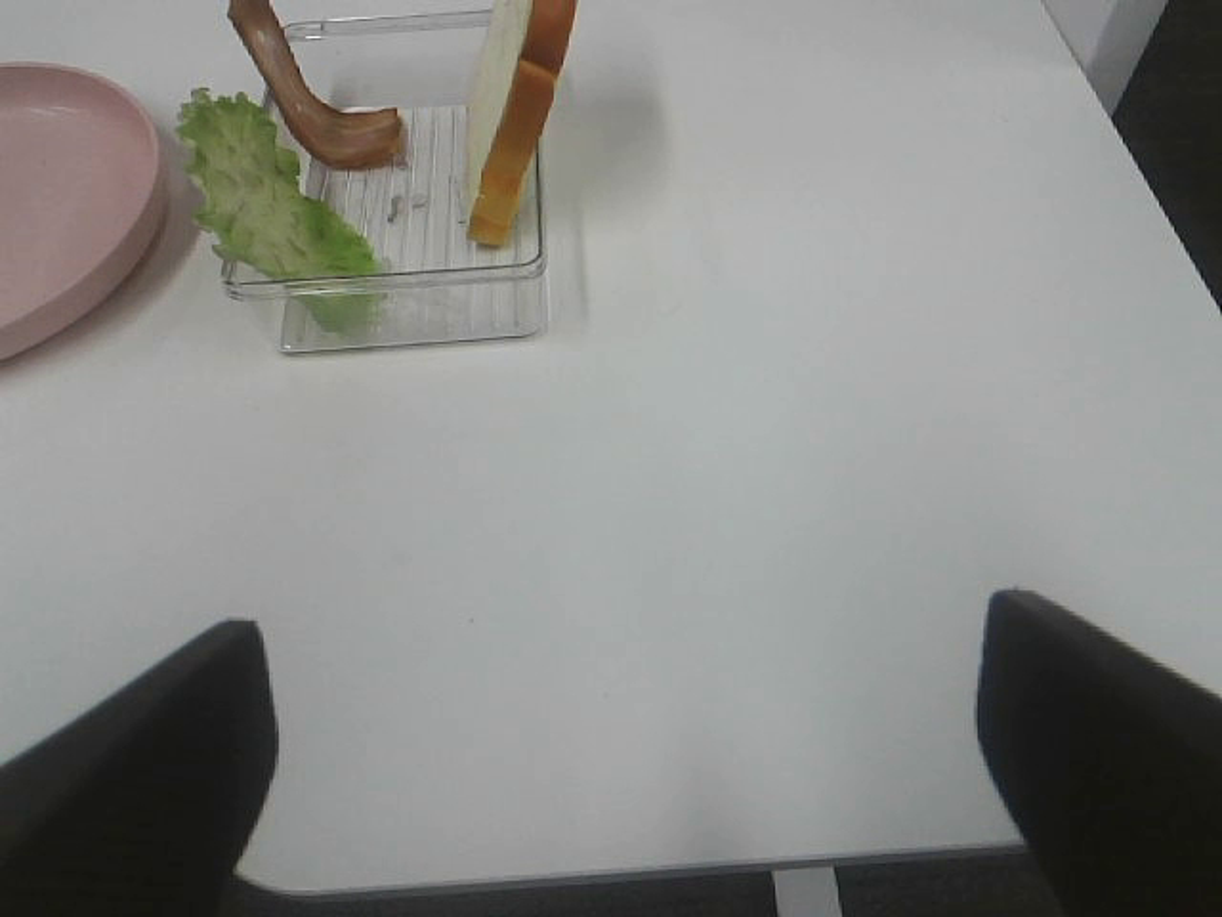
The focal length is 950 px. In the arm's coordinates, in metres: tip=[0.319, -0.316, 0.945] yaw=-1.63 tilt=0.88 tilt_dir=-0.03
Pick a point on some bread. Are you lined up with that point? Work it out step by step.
Bread: at (527, 29)
Where the gripper would land if lowered vertically: (614, 848)
Error right in the picture: about -0.032 m
Error up in the picture: about 0.285 m
Picture right, in the arm's axes = (cos(yaw), sin(yaw)) = (cos(-1.63), sin(-1.63)) = (-0.059, -0.998)
Picture up, in the arm's axes = (-sin(yaw), cos(yaw)) = (0.998, -0.059)
Move = error right * picture right + error up * picture up = -0.032 * (-0.059, -0.998) + 0.285 * (0.998, -0.059) = (0.286, 0.015) m
Goal = tip + move = (0.319, -0.316) + (0.286, 0.015) = (0.605, -0.301) m
Distance to move = sqrt(0.286^2 + 0.015^2) = 0.286 m
Lined up (within 0.02 m)? 0.286 >= 0.02, so no
